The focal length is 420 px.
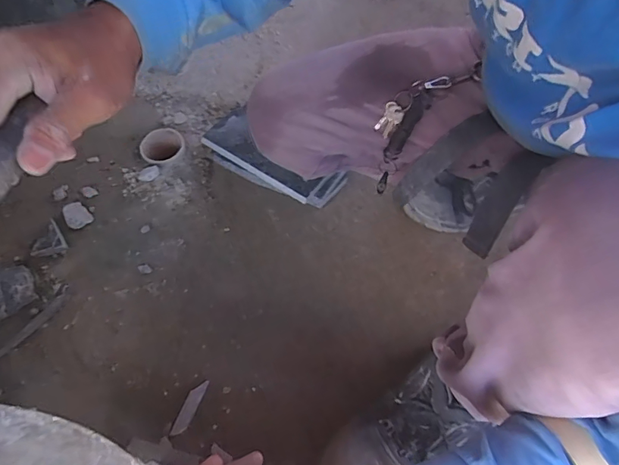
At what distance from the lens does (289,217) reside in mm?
775

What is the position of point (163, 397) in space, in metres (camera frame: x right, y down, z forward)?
(-0.207, 0.233, 0.601)

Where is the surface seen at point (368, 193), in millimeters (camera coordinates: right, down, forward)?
(113, -74, 807)

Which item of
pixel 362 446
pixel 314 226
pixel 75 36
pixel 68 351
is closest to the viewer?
pixel 75 36

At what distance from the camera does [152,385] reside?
609 millimetres

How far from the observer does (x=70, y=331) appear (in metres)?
0.640

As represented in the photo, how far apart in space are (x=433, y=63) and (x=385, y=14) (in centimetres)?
71.7

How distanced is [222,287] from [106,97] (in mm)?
446

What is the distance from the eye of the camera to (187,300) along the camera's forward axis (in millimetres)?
670

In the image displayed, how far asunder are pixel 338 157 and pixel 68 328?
477 mm

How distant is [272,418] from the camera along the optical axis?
1.915 feet

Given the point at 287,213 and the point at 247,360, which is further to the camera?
the point at 287,213

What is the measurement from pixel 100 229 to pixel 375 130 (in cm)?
50.5

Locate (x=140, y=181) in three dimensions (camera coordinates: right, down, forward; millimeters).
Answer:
(-313, -94, 787)

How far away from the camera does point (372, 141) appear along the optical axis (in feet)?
1.788

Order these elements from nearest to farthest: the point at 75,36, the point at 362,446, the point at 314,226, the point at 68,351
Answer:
the point at 75,36 → the point at 362,446 → the point at 68,351 → the point at 314,226

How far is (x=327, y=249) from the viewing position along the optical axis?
74.3cm

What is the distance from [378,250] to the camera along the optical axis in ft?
2.444

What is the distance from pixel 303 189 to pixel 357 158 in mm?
141

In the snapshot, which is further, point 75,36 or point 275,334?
point 275,334

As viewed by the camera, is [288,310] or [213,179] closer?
[288,310]

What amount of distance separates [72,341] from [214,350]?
0.210m

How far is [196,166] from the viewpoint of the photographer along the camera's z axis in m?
0.817
